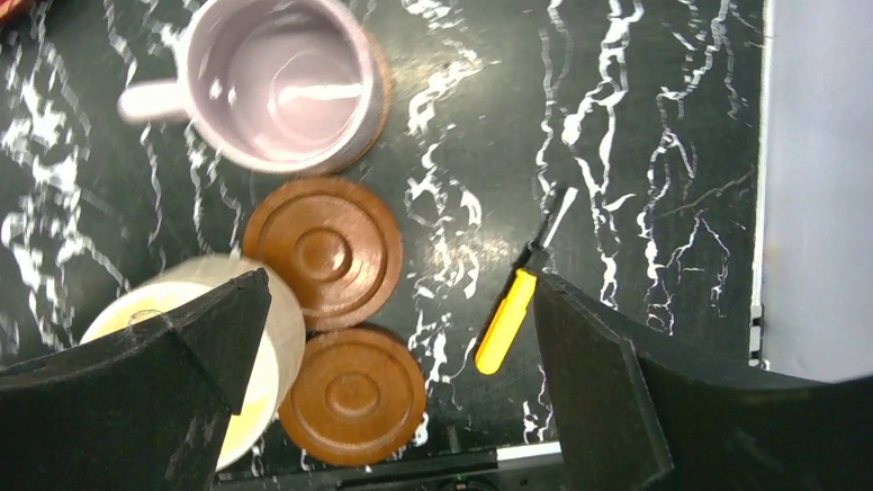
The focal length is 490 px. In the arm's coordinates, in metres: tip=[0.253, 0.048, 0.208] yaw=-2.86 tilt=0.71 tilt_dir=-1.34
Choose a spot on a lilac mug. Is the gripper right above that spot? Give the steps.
Lilac mug: at (278, 88)
Where the gripper would land: (397, 205)
Error right in the picture: about -0.073 m
Error up in the picture: about 0.077 m
Picture right, in the arm's axes = (cos(yaw), sin(yaw)) = (cos(-2.86), sin(-2.86)) = (-0.961, -0.278)
Picture up, in the arm's axes = (-sin(yaw), cos(yaw)) = (0.278, -0.961)
Move = error right * picture right + error up * picture up = -0.073 * (-0.961, -0.278) + 0.077 * (0.278, -0.961) = (0.092, -0.054) m
New position = tip + move = (0.253, 0.048) + (0.092, -0.054) = (0.345, -0.006) m
Length of the move = sqrt(0.092^2 + (-0.054)^2) = 0.107 m
Lined up (within 0.02 m)? 0.107 >= 0.02, so no
